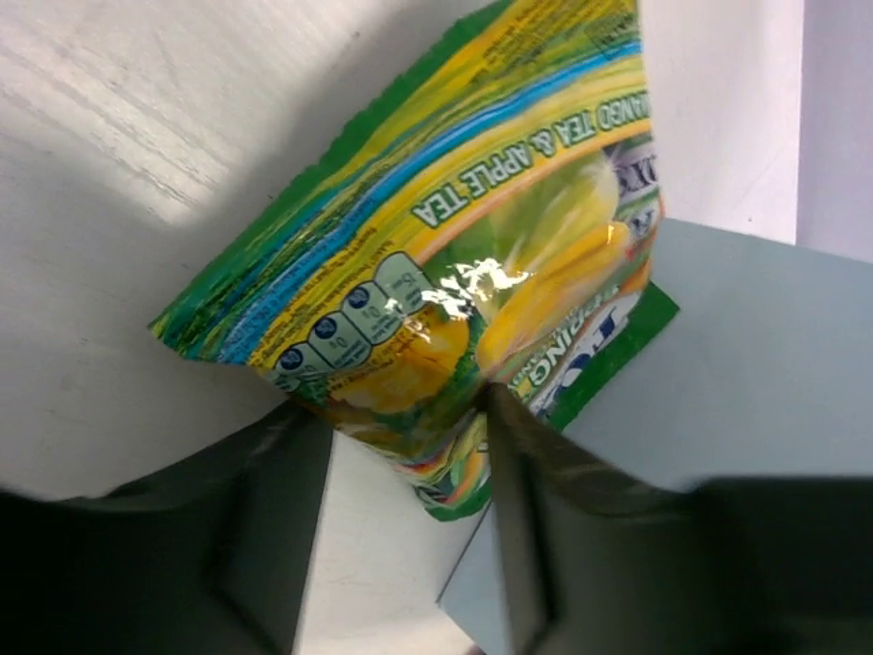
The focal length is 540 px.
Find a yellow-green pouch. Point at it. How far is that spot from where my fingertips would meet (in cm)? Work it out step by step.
Where the fingertips would meet: pixel (406, 393), depth ≈ 14.9 cm
Yellow-green pouch: pixel (464, 259), depth ≈ 10.8 cm
Forward = object depth - fingertip depth = 10.8 - 14.9 = -4.1 cm
Right of the fingertips ≈ 1.3 cm
Down from the fingertips ≈ -3.1 cm
Straight-line distance = sqrt(forward^2 + right^2 + down^2) = sqrt((-4.1)^2 + 1.3^2 + (-3.1)^2) = 5.3 cm
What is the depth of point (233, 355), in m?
0.100
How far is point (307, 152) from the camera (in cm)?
12.2
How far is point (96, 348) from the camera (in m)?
0.104
